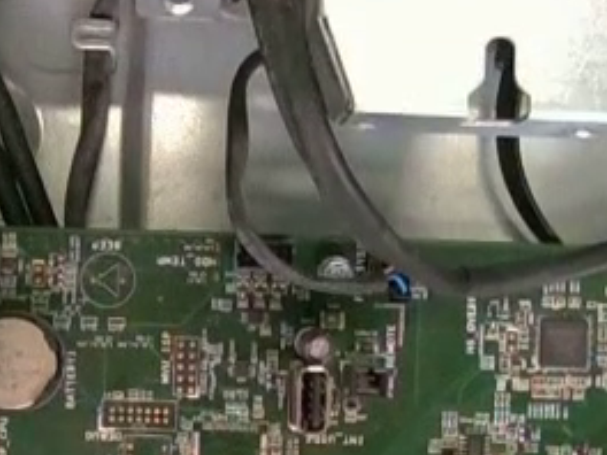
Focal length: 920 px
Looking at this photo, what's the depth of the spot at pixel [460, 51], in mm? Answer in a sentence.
From the lens, the spot at pixel [460, 51] is about 129 millimetres away.

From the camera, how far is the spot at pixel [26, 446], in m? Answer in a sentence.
The spot at pixel [26, 446] lies at roughly 0.193 metres from the camera.

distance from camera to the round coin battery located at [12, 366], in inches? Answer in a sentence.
The distance from the camera to the round coin battery located at [12, 366] is 7.4 inches.

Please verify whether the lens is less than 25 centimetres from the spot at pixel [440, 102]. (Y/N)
Y

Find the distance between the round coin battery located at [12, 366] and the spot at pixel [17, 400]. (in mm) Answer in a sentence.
The direct distance between the round coin battery located at [12, 366] and the spot at pixel [17, 400] works out to 8 millimetres.

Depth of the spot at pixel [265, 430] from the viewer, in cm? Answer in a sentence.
Along the camera's viewing axis, the spot at pixel [265, 430] is 20.1 centimetres out.

